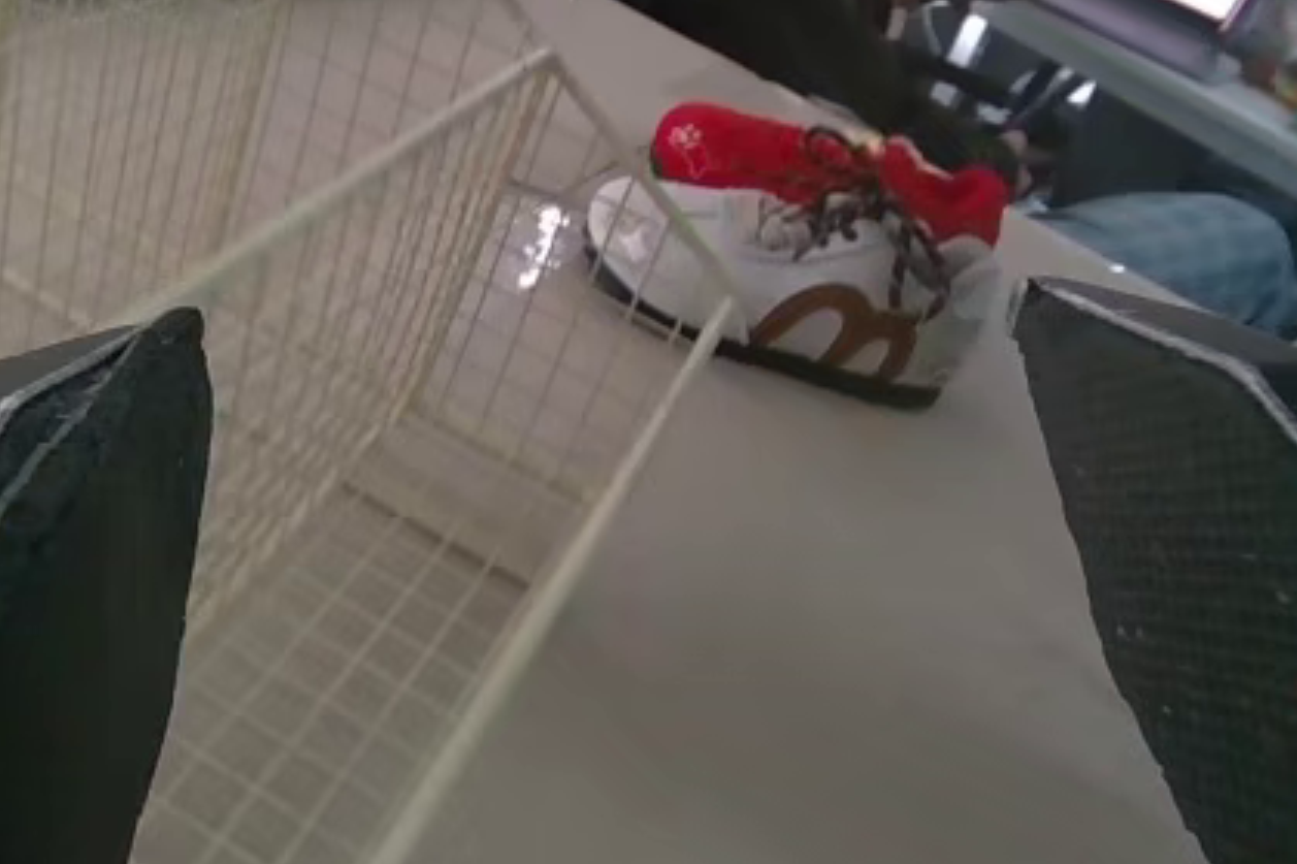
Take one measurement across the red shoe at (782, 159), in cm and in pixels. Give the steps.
Real size ≈ 15.2 cm
Edge pixels: (656, 131), (1003, 208)
Size in pixels = √((1003 - 656)² + (208 - 131)²) = 355 px
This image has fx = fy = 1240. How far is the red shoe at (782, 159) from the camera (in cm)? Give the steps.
Distance from the camera = focal length · real size / size in pixels = 1240 · 15.2 / 355 = 53.1 cm
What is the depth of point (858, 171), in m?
0.503
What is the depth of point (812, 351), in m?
0.475
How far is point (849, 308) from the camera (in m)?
0.470
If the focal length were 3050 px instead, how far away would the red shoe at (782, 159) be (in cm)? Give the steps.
Distance from the camera = focal length · real size / size in pixels = 3050 · 15.2 / 355 = 130.6 cm
